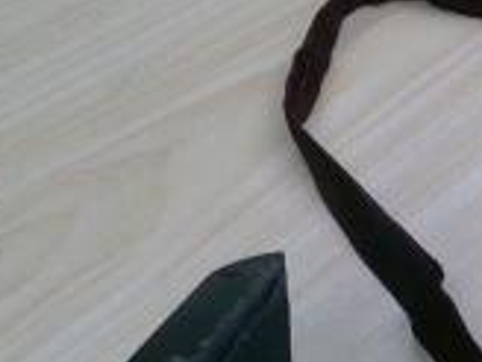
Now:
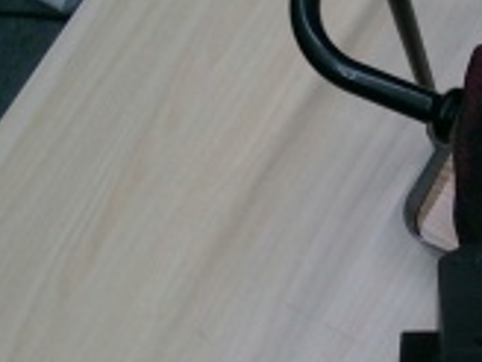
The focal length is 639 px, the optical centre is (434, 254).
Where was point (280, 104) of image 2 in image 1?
out of view
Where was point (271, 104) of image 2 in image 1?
out of view
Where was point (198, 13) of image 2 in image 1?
out of view
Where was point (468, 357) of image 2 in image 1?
on the gripper
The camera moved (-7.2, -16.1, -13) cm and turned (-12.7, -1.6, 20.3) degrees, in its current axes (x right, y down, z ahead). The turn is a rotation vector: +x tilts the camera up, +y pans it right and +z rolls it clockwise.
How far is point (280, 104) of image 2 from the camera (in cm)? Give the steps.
In image 1: out of view, so can't triangulate
Depth ≈ 37.3 cm
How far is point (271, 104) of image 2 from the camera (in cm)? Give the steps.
In image 1: out of view, so can't triangulate
Depth ≈ 37.4 cm
